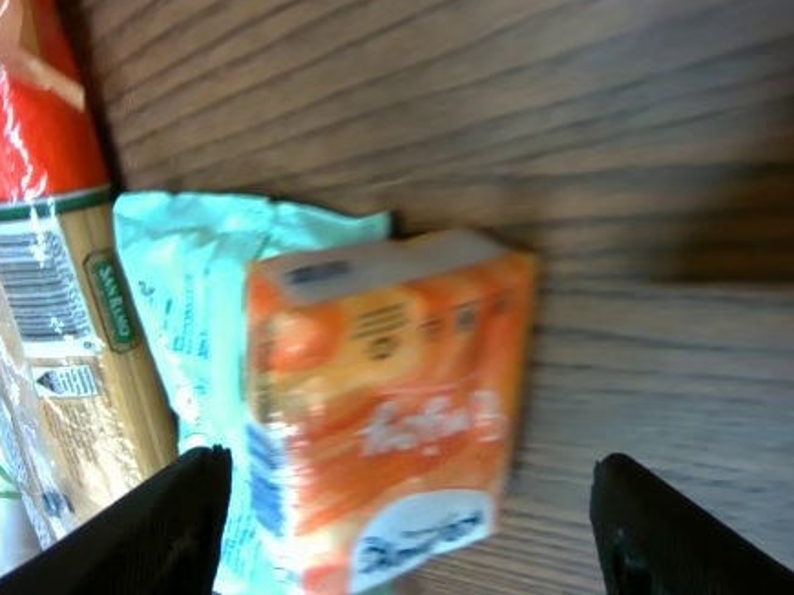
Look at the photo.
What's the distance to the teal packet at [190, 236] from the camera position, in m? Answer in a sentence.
The camera sees the teal packet at [190, 236] at a depth of 0.149 m.

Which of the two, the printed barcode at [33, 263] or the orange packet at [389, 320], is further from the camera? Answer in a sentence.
When the printed barcode at [33, 263] and the orange packet at [389, 320] are compared by camera distance, the farther is the printed barcode.

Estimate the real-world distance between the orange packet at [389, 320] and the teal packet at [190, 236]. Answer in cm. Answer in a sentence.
The distance from the orange packet at [389, 320] to the teal packet at [190, 236] is 7.2 cm.

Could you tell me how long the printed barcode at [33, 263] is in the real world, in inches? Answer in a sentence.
The maximum extent of the printed barcode at [33, 263] is roughly 1.4 in.

